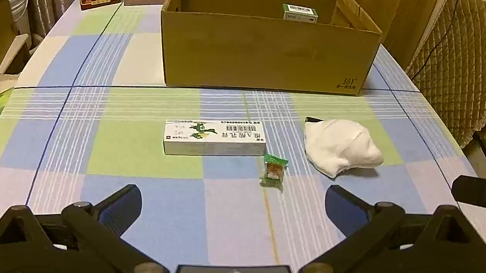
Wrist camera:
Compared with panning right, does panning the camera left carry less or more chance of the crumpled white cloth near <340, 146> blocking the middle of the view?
less

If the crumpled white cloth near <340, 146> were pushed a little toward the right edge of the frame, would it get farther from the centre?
yes

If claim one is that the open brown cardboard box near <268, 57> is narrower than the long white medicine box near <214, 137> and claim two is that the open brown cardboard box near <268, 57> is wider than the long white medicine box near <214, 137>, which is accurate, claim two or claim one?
claim two

